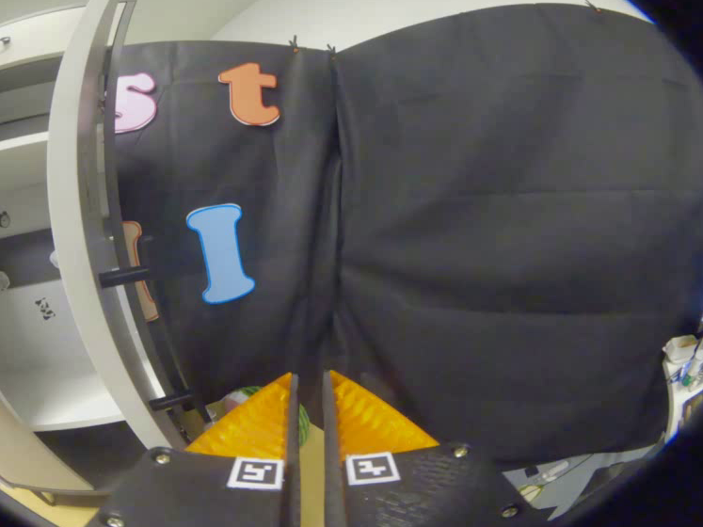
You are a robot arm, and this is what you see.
Q1. Estimate depth: the surface at (357, 275). No need to be exact. Spell it out.
A1. Eighty-eight centimetres

Q2. Would the surface at (71, 253) be more than 14 centimetres from the camera in this shot? (yes/no)
A2. No

Q3. how far away is the surface at (252, 311) from the camera in this shot
No need to be exact. Spell it out.
A3. Seventy-eight centimetres

Q4. In this image, is the surface at (135, 119) over 40 centimetres away from the camera? (yes/no)
A4. Yes

Q5. which is deeper the surface at (138, 180) or the surface at (374, 167)
A5. The surface at (374, 167)

